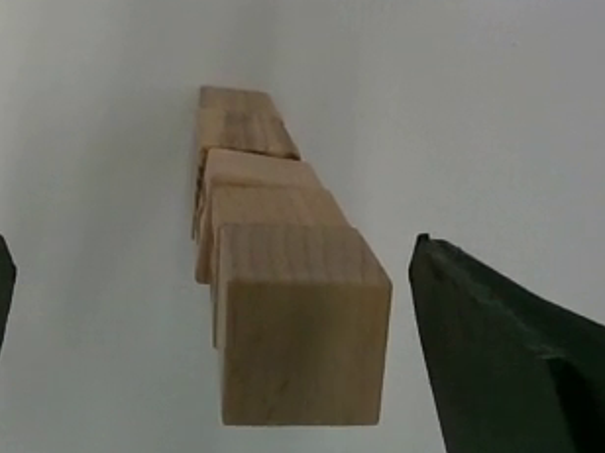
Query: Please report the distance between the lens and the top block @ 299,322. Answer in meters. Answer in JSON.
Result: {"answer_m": 0.14}
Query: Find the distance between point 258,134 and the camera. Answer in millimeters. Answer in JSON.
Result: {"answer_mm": 241}
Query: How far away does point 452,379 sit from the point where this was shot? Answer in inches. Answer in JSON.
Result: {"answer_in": 5}
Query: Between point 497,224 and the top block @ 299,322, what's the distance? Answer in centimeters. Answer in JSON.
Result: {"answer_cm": 25}
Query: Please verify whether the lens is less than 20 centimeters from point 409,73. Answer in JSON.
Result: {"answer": false}
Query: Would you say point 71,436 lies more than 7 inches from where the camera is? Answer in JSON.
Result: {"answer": true}
